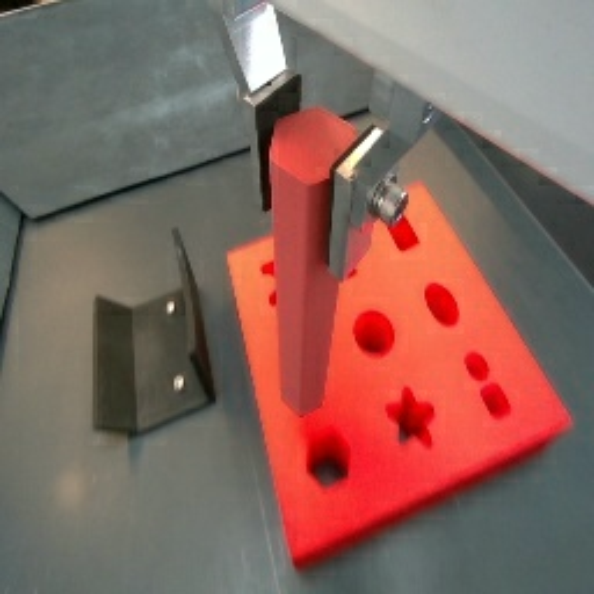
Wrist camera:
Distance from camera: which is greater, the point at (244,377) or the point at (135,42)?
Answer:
point at (135,42)
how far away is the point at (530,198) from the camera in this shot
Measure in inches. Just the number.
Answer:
17.2
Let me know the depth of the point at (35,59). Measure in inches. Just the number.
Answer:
18.7
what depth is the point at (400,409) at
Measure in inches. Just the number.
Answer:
11.7
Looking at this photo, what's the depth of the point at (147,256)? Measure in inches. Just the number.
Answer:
17.9
